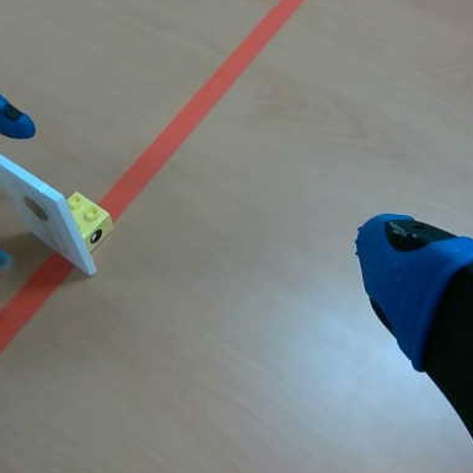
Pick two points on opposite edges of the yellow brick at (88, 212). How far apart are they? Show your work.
Actual span ≈ 3.6 cm
Edge pixels: (79, 192), (102, 239)
Apparent span = √((102 - 79)² + (239 - 192)²) = 52 px
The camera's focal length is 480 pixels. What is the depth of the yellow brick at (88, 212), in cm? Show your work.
Distance from the camera = focal length × actual span / apparent span = 480 × 3.6 / 52 = 33.2 cm
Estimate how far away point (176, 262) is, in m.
0.330
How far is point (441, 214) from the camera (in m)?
0.345
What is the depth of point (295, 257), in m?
0.331
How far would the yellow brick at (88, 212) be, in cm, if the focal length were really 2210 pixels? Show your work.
Distance from the camera = focal length × actual span / apparent span = 2210 × 3.6 / 52 = 153.0 cm
